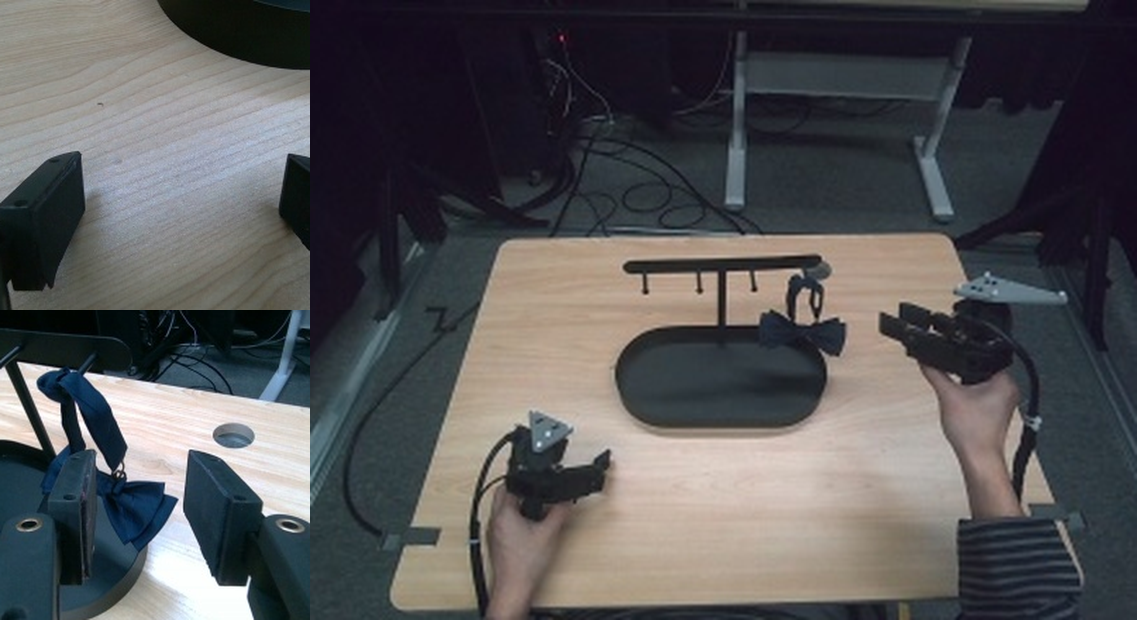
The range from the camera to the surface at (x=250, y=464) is 37 cm.
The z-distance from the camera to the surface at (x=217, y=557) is 8 cm.
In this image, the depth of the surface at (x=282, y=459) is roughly 37 cm.
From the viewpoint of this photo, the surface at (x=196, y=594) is 27 cm away.
